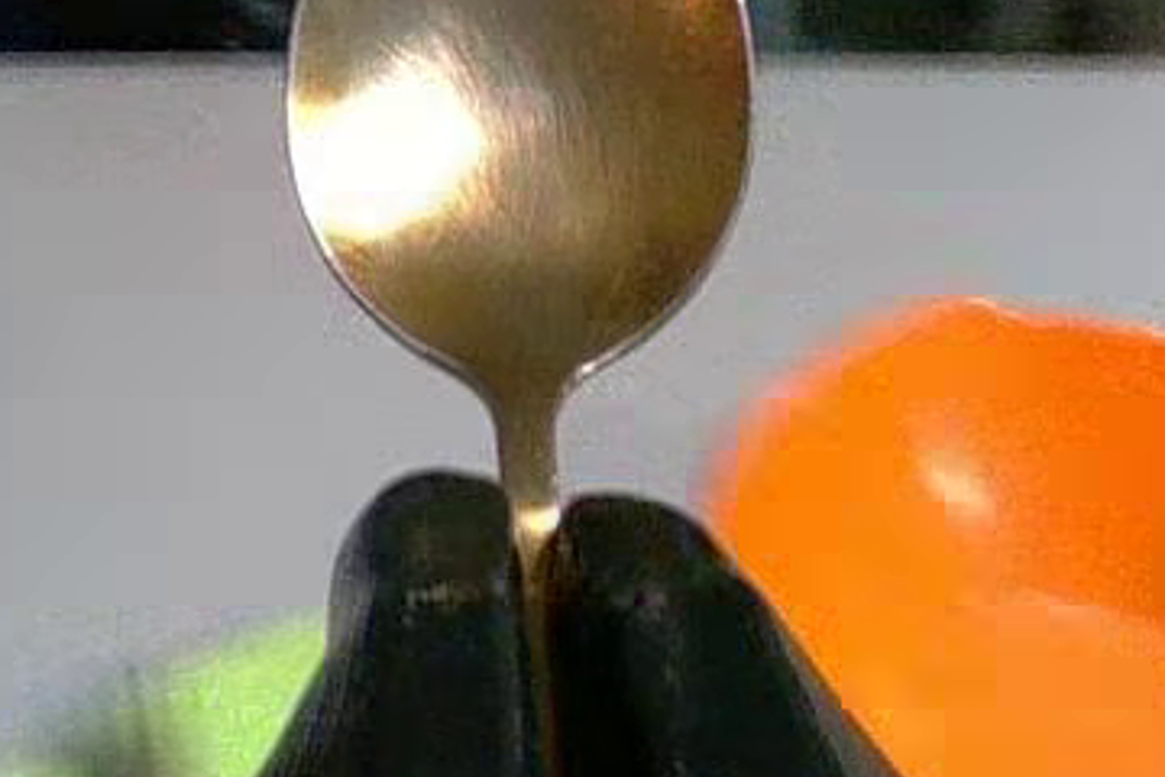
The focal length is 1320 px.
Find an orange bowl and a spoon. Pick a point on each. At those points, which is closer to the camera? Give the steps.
Orange bowl: pixel (1127, 581), depth ~ 29.0 cm
Spoon: pixel (516, 37), depth ~ 11.9 cm
Comparison: 11.9 < 29.0
Closer to the camera: spoon
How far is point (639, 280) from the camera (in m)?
0.119
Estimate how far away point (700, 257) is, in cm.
11.9
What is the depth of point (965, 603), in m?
0.287
